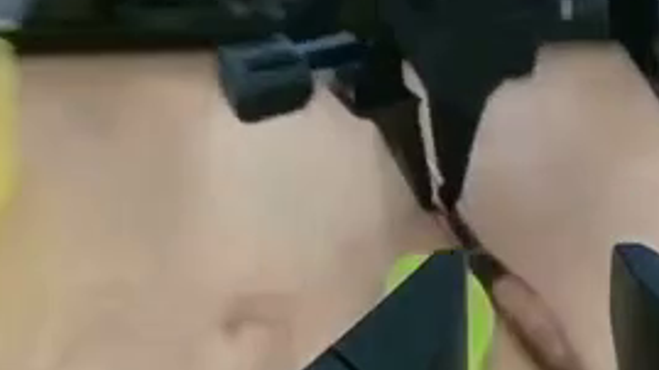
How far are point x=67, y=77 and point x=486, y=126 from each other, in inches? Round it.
Around 10 inches
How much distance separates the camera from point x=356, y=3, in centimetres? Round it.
Around 34 centimetres
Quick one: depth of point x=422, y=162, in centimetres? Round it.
Around 38 centimetres
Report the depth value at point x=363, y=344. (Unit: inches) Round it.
Around 3 inches
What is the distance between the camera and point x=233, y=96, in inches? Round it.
Around 13 inches
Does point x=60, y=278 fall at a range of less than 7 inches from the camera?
No
